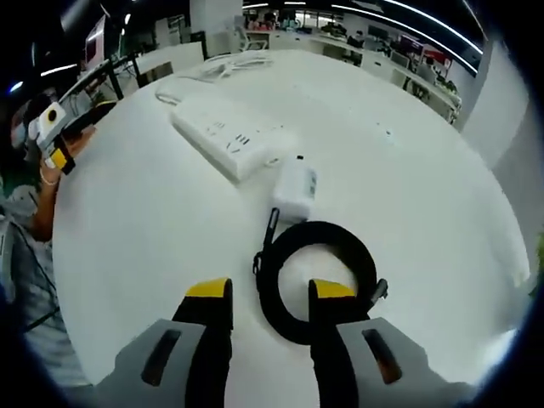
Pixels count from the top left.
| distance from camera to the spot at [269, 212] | 6.6 inches |
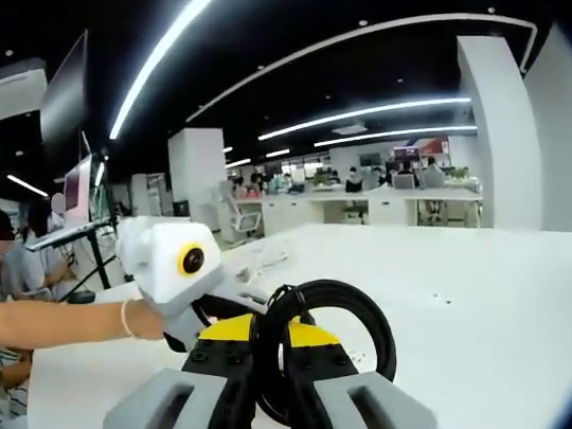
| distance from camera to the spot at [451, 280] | 13.9 inches |
